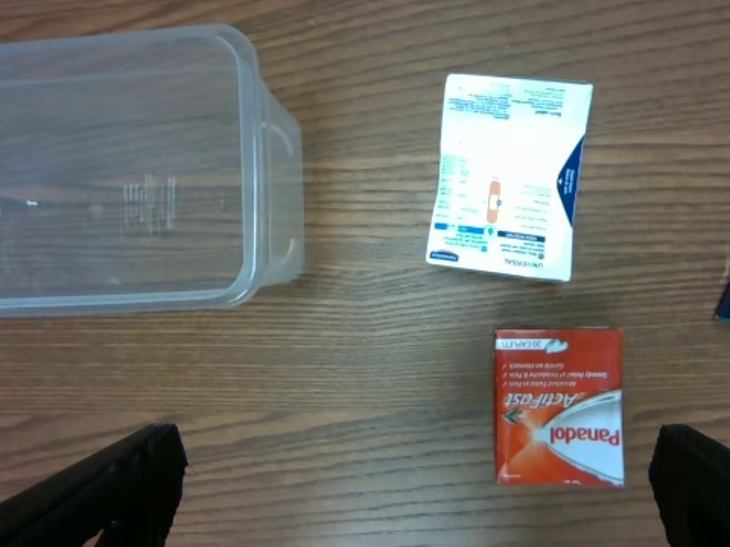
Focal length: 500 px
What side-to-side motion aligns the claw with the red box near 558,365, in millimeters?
right by 81 mm
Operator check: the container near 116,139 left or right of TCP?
left
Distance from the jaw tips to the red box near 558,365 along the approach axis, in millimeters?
about 157 mm
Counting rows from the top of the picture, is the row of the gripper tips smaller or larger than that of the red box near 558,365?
larger
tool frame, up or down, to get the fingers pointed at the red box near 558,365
down
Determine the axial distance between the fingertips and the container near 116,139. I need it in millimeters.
about 276 mm
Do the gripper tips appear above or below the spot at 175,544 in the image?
above
